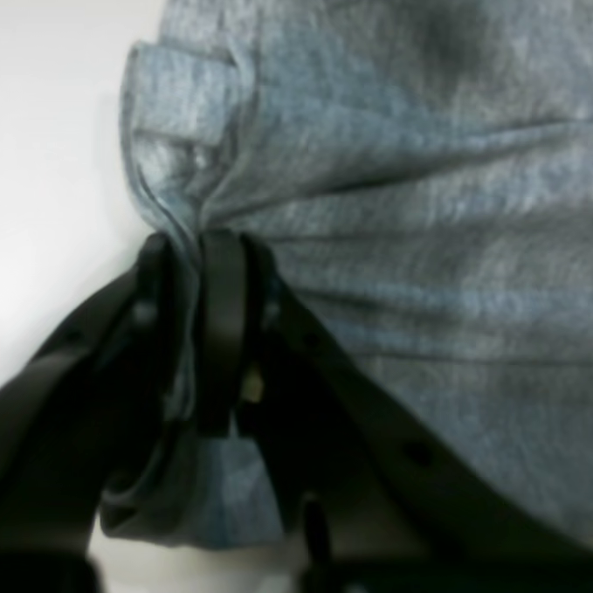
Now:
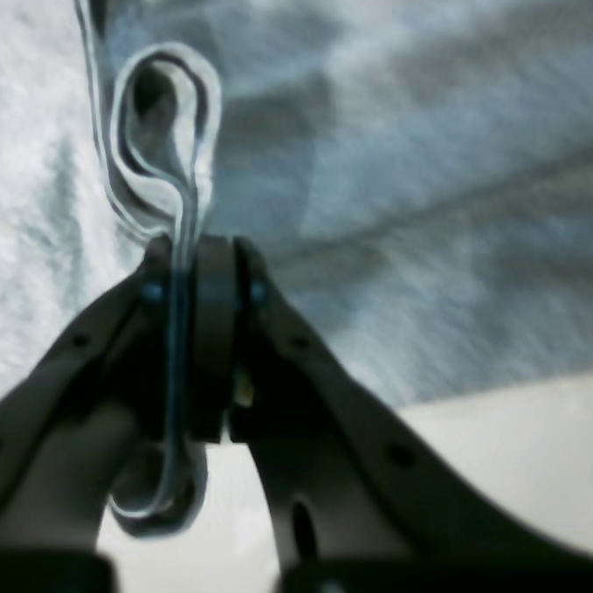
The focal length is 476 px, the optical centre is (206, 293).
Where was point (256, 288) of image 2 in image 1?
on the gripper
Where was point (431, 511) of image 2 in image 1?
on the gripper
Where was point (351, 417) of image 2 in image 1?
on the gripper
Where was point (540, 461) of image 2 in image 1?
out of view
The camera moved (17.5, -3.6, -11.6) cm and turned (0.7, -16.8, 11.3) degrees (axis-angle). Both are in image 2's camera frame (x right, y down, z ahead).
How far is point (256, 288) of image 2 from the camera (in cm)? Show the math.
In image 1: it moves with the camera, so can't triangulate
Estimated depth ≈ 10.0 cm
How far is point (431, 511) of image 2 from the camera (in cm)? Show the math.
In image 1: it moves with the camera, so can't triangulate
Estimated depth ≈ 5.5 cm
